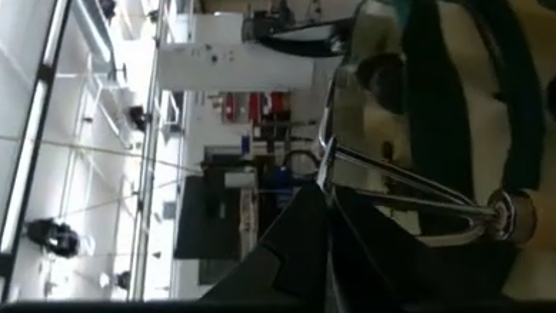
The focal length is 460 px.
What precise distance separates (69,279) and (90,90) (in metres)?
1.709

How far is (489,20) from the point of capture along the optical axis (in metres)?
0.156

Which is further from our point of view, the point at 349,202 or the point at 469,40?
the point at 469,40

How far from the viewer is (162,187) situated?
4.598 metres

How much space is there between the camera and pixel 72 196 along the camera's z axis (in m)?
4.140

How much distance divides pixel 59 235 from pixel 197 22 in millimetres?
2397

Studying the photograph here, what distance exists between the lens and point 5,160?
3247mm

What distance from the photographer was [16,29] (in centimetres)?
335.4

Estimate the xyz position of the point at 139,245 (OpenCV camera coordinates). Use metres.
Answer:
(-1.307, 0.830, 4.457)

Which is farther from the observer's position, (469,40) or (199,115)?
(199,115)

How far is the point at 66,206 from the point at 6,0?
1.762 meters

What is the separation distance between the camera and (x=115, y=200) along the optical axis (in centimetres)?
467.9

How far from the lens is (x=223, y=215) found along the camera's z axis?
10.112 ft

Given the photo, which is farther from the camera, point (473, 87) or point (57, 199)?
point (57, 199)

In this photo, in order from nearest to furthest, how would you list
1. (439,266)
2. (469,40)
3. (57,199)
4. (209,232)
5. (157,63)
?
(439,266)
(469,40)
(209,232)
(57,199)
(157,63)

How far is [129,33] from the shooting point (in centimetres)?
450.2

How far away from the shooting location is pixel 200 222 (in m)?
3.075

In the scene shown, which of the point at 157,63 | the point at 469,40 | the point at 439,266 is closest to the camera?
the point at 439,266

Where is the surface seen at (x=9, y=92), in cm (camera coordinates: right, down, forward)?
(-192.5, -46.4, 330.4)

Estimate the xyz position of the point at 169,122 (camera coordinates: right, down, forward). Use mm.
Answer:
(-1095, -353, 4691)

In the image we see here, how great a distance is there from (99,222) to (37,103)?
192.2 centimetres

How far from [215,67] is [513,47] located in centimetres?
461.0

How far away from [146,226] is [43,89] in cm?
199.2
